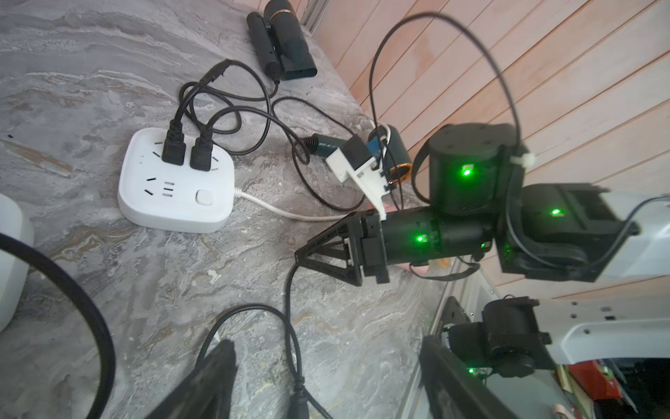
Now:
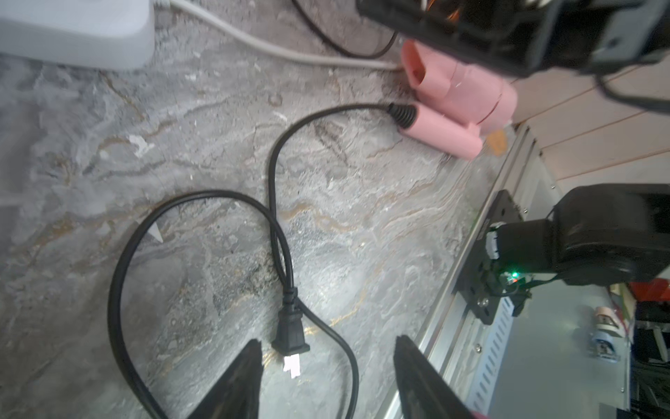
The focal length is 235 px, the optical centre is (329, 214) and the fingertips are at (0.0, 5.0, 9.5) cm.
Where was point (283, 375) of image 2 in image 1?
out of view
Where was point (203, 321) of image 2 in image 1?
[239, 404]
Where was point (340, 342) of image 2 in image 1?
out of view
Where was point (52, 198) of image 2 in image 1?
[164, 312]
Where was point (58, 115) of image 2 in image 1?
[174, 260]
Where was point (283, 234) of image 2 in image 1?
[295, 335]
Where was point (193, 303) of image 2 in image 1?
[234, 388]
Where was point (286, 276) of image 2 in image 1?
[296, 368]
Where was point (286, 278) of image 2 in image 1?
[296, 369]
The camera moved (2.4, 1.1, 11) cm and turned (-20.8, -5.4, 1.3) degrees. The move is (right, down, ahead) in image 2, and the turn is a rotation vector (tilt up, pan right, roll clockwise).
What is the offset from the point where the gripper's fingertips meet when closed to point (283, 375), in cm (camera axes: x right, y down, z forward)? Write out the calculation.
In image 1: out of view, so can't triangulate
Depth by eye ≈ 16.5 cm
Right of the camera ≈ -3.2 cm
Down from the camera ≈ 10.6 cm
From the fingertips = (right, down, depth) - fingertips = (-3.2, 10.6, 16.5) - (0.0, 5.0, 9.5) = (-3.2, 5.6, 7.0) cm
If I closed now, would that point be between the fingertips? no
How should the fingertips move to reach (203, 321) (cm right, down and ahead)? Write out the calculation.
In image 1: (239, 404)
Lens distortion: small
With the camera's turn undone = (239, 404) rotated by (20.8, 5.4, -1.3) degrees = (280, 289)
Shift in x = 280 - 203 = 77 px
Pixels from centre = 280 - 329 = -49 px
Depth = (focal length · move right - pixels from centre · move ahead) / shift = (235 · 2.4 - (-49) · 11) / 77 = (564 - (-539)) / 77 = 1103 / 77 = 14.3 cm
Right of the camera ≈ -7.6 cm
Down from the camera ≈ 6.1 cm
From the fingertips = (right, down, depth) - fingertips = (-7.6, 6.1, 14.3) - (0.0, 5.0, 9.5) = (-7.6, 1.1, 4.8) cm
If I closed now, would that point be between the fingertips? no
